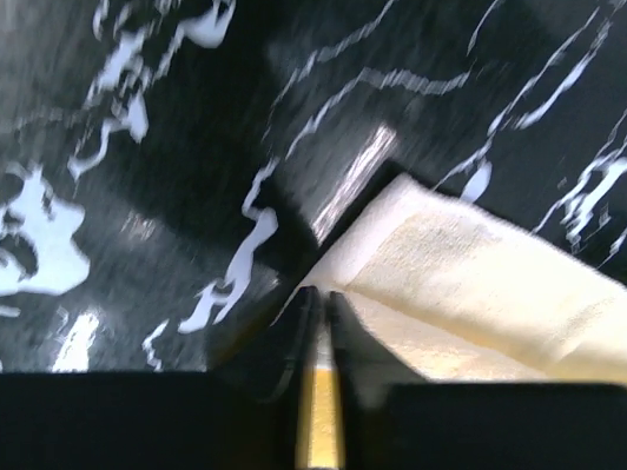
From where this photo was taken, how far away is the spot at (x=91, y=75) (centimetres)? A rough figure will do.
That's 10 cm.

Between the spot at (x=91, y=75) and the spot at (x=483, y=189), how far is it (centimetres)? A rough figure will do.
About 12 cm apart.

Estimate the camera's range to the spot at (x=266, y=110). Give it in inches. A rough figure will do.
Its depth is about 5 in.

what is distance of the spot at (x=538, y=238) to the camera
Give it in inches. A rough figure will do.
Approximately 7 in.

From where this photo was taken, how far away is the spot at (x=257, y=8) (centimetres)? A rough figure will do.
It's 10 cm away.

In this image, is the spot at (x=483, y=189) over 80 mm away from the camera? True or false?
True.

